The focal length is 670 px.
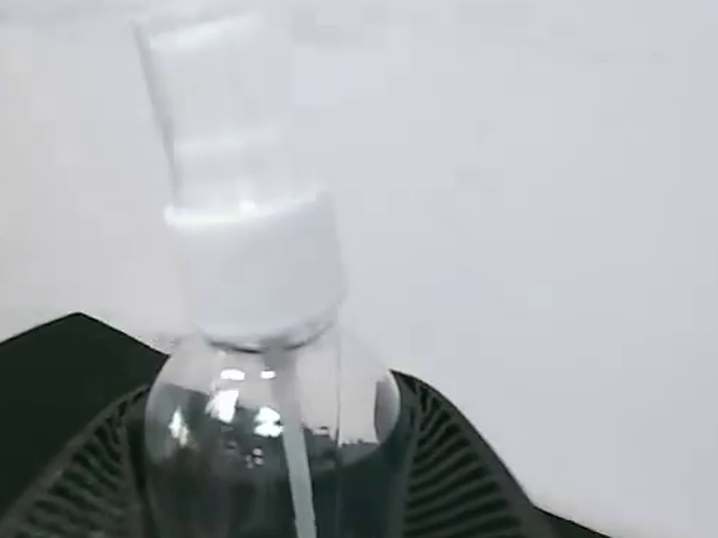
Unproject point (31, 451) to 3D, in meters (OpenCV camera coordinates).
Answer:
(-0.170, 0.095, 0.337)

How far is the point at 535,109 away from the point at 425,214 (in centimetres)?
7.6

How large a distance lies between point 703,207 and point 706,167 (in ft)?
0.054

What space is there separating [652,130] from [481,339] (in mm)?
131

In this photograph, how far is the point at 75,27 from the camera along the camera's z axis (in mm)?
449

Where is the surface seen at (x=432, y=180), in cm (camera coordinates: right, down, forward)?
(3.8, -4.6, 35.4)

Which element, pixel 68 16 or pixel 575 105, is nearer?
pixel 575 105

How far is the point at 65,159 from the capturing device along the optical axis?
0.478 meters

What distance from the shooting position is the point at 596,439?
34.1 cm

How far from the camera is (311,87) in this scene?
37.7cm

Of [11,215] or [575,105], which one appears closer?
[575,105]

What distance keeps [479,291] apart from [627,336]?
0.238 feet

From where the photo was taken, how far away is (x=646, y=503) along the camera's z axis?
0.333 metres

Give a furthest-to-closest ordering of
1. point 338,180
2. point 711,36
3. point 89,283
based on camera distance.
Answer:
point 89,283, point 338,180, point 711,36

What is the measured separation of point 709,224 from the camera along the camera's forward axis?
296 millimetres

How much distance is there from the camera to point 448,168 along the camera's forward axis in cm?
34.8

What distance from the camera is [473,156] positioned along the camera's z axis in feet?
1.119
